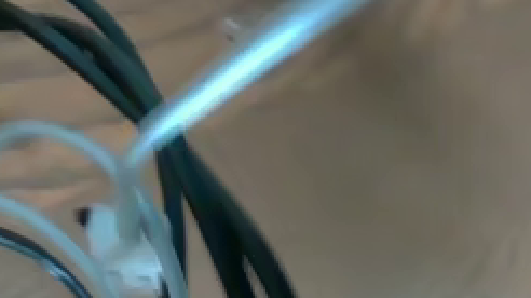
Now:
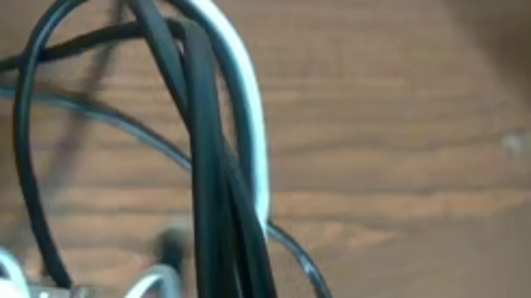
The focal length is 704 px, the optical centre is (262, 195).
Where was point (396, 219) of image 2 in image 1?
[79, 165]
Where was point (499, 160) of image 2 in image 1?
[218, 52]
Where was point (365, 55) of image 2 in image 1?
out of view
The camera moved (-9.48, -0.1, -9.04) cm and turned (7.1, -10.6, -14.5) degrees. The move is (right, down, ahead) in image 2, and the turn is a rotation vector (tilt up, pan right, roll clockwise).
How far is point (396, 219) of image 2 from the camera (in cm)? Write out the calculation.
Same point in image 1: (79, 165)
Lens distortion: small
Corrected for the turn = (79, 165) rotated by (-7.1, 10.6, 14.5) degrees = (214, 224)
Parallax in x = 214 - 396 = -182 px
Pixels from centre = 214 - 262 = -48 px
Depth = (focal length * move right - pixels from centre * move ahead) / parallax = (704 * (-9.48) - (-48) * (-9.04)) / (-182) = (-6673.92 - 433.92) / (-182) = -7107.84 / (-182) = 39.1 cm
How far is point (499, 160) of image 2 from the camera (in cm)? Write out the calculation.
Same point in image 1: (218, 52)
Lens distortion: small
Corrected for the turn = (218, 52) rotated by (-7.1, 10.6, 14.5) degrees = (373, 149)
Parallax in x = 373 - 499 = -126 px
Pixels from centre = 373 - 262 = 111 px
Depth = (focal length * move right - pixels from centre * move ahead) / parallax = (704 * (-9.48) - 111 * (-9.04)) / (-126) = (-6673.92 - (-1003.44)) / (-126) = -5670.48 / (-126) = 45.0 cm
